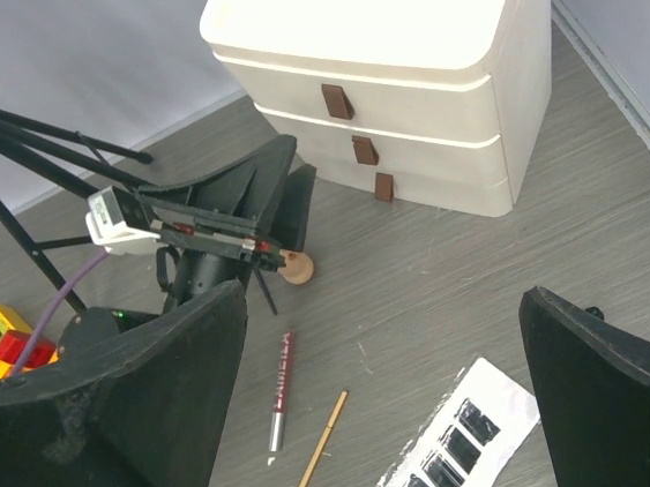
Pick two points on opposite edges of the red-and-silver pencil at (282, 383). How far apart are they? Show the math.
Real size ≈ 12.9 cm
Edges: (274, 451), (289, 331)
Size in pixels = √((289 − 274)² + (451 − 331)²) = 121 px
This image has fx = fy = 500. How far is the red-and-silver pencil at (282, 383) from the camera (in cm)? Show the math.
Distance = focal length × real size / size in pixels = 500 × 12.9 / 121 = 53.3 cm
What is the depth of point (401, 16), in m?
0.378
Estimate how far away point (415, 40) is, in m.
0.366
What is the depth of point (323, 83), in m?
0.423
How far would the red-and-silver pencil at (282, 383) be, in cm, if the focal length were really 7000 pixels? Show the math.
Distance = focal length × real size / size in pixels = 7000 × 12.9 / 121 = 746.3 cm
